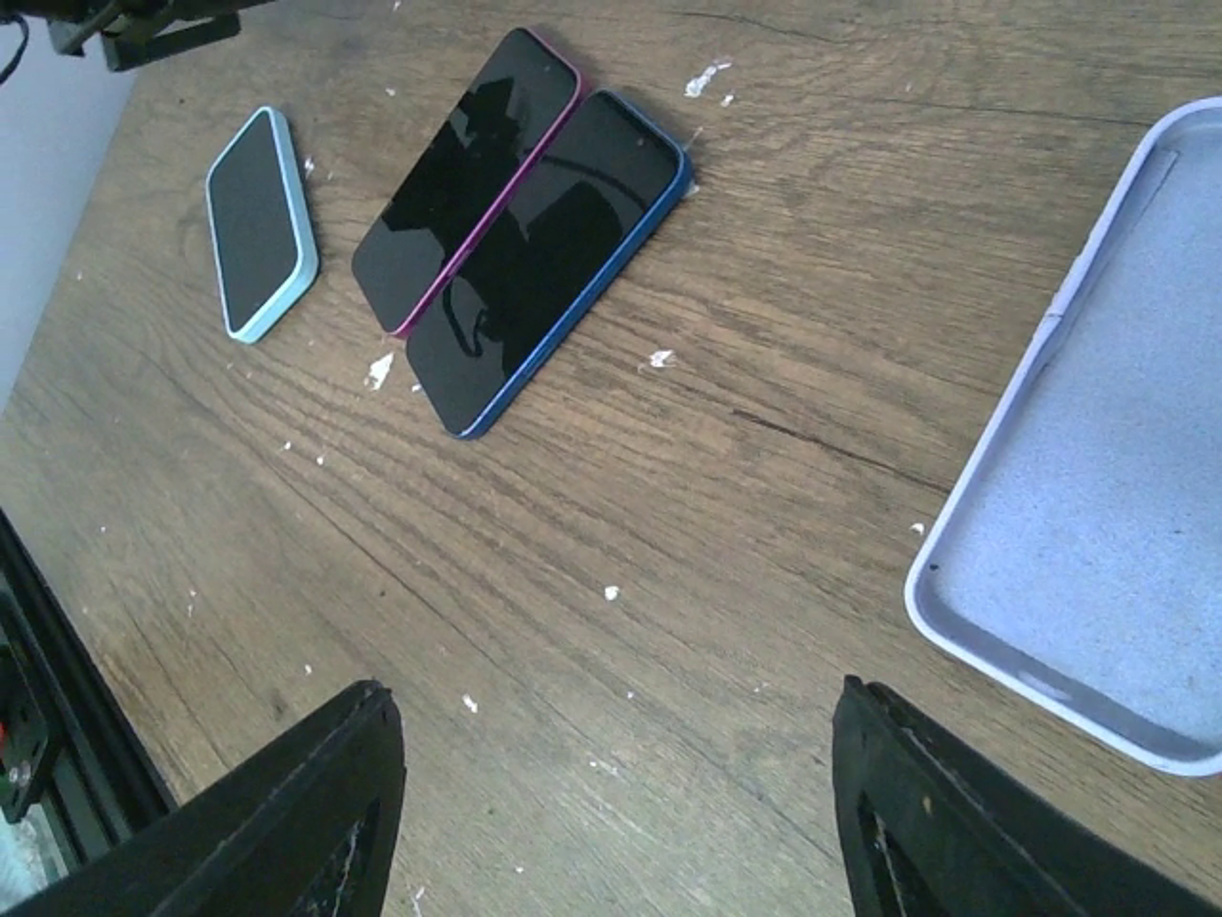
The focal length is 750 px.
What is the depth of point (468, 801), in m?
0.28
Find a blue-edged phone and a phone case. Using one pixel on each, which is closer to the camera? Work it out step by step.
Blue-edged phone: pixel (613, 172), depth ≈ 29.1 cm
Phone case: pixel (302, 276), depth ≈ 40.9 cm
Depths: 29.1 < 40.9
Answer: blue-edged phone
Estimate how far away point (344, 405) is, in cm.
37.6
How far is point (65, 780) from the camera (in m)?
0.46
